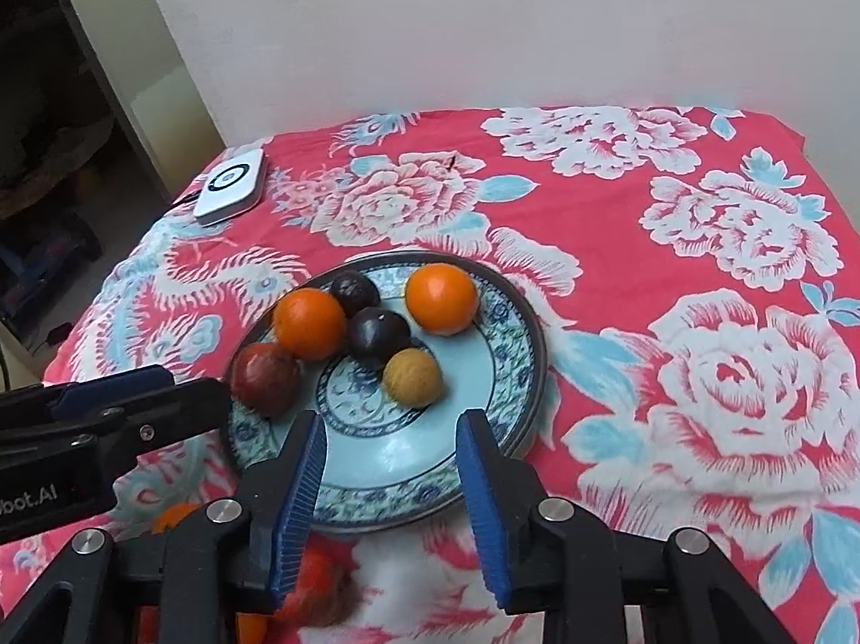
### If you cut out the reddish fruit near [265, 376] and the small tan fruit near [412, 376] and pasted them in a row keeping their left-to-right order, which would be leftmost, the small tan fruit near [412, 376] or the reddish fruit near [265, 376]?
The reddish fruit

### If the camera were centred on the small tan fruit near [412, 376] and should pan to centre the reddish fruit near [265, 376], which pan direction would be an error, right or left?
Right

